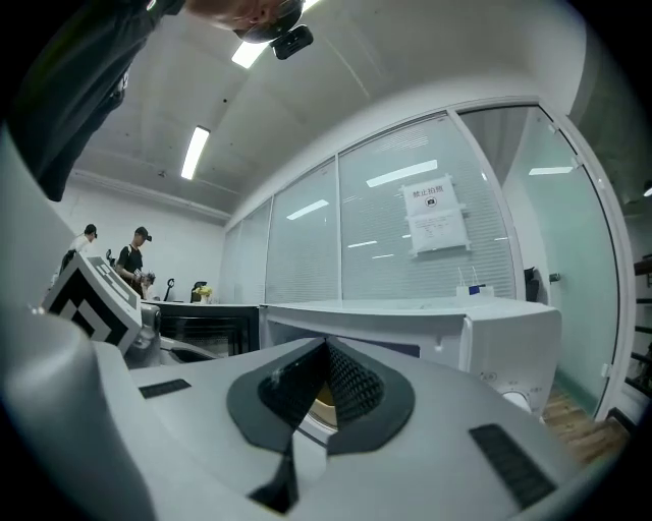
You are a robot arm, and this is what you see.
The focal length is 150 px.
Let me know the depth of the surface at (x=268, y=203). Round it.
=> 2.0 m
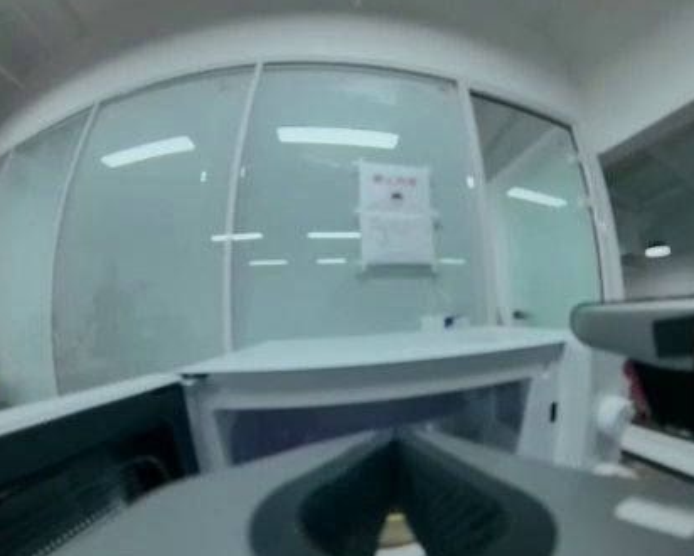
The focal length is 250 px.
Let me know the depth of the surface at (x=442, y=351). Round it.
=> 0.2 m
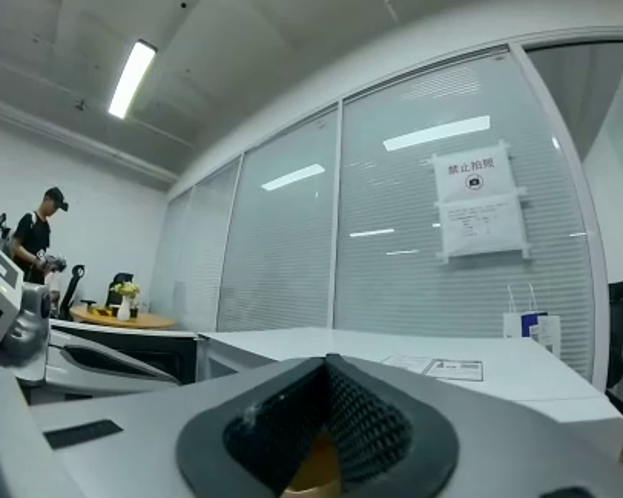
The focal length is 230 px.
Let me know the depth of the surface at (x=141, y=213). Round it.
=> 3.0 m
